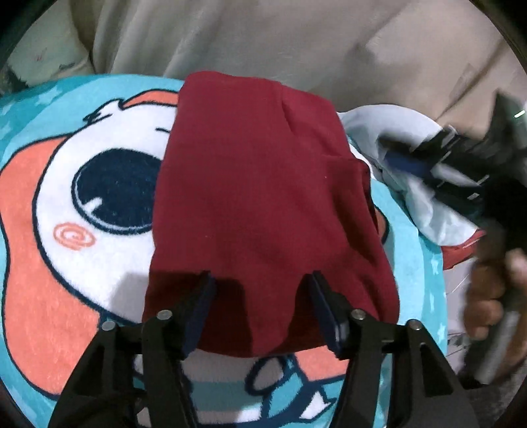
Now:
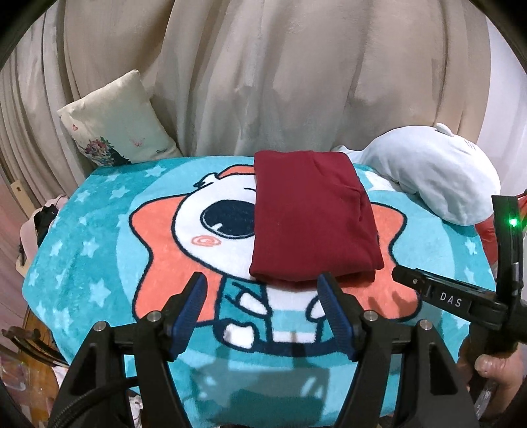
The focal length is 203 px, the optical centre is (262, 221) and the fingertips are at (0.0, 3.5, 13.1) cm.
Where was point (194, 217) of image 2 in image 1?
[64, 181]
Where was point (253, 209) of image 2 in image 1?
[158, 170]
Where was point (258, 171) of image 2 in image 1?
[183, 100]
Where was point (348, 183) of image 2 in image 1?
[335, 152]
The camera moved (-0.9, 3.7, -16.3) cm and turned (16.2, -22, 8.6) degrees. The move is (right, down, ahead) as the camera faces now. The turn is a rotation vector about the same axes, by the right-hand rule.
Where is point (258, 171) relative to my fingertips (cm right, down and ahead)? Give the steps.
In image 1: (183, 100)
Lens distortion: too large to triangulate
Depth ~ 34.1 cm
Right of the camera ~ -0.8 cm
Down from the camera ~ -8.6 cm
From the fingertips = (right, down, depth) - fingertips = (-0.8, -8.6, 34.1) - (0.0, 3.5, 13.1) = (-0.8, -12.1, 21.0) cm
Would closing now pinch that exact spot? no
